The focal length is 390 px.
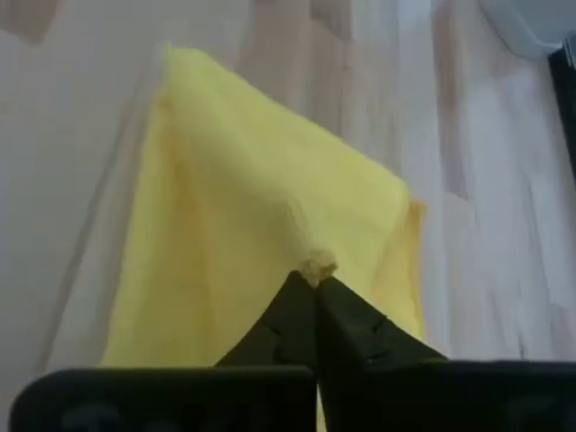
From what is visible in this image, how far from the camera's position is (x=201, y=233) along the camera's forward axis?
0.501ft

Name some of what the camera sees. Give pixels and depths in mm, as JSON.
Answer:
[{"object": "yellow towel", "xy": [256, 264], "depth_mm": 141}]

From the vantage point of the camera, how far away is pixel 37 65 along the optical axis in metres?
0.162

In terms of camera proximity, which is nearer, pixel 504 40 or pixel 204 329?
pixel 204 329

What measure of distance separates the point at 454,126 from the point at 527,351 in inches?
7.28

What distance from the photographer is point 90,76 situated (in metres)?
0.173

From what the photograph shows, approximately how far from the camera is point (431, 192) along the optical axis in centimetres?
28.9

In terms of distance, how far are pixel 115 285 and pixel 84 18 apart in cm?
12.8

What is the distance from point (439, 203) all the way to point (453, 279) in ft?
0.182

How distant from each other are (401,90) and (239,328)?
0.241 m

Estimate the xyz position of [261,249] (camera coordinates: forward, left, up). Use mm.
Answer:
(140, 10, -12)

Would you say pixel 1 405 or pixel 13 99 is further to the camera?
pixel 13 99

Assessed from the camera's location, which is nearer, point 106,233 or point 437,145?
point 106,233

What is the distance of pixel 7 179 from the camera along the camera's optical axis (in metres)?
0.144

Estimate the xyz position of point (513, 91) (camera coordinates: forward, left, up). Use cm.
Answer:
(42.6, -24.0, 13.3)

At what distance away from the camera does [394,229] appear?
207mm

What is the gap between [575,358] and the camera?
33.0 centimetres

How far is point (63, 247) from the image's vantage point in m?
0.148
